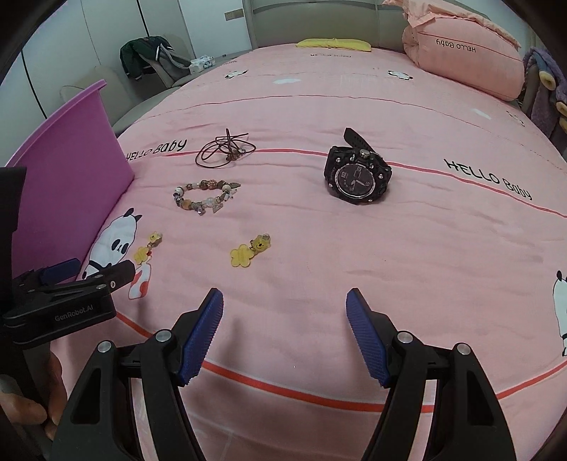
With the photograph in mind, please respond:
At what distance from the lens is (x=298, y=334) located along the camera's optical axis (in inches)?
5.25

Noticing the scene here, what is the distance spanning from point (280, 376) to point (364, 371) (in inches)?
2.08

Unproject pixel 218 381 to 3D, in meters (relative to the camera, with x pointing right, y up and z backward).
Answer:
(-0.045, -0.093, -0.120)

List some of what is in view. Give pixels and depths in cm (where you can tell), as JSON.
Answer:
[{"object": "dark cord necklace", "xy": [225, 151]}, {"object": "pink pillow", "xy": [464, 61]}, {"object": "dark jacket", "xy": [141, 56]}, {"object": "purple bin", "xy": [67, 178]}, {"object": "yellow cloth", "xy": [333, 43]}, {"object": "black watch", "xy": [358, 175], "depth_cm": 18.4}]

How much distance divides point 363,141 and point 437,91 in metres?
0.513

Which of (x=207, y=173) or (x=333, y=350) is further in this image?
(x=207, y=173)

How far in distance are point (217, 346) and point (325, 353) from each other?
0.074m

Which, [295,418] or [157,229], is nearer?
[295,418]

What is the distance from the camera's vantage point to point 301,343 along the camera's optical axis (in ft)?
0.426

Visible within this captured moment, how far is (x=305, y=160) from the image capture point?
9.52 inches

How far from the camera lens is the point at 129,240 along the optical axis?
207mm

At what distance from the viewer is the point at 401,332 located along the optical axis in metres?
0.075

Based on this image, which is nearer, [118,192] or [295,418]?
[295,418]

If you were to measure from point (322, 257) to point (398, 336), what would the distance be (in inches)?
3.82

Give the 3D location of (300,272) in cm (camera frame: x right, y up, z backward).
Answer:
(1.2, -2.3, -16.0)

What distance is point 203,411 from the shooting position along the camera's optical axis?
4.21 inches

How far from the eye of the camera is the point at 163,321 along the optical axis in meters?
0.149

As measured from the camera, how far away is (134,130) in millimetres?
469
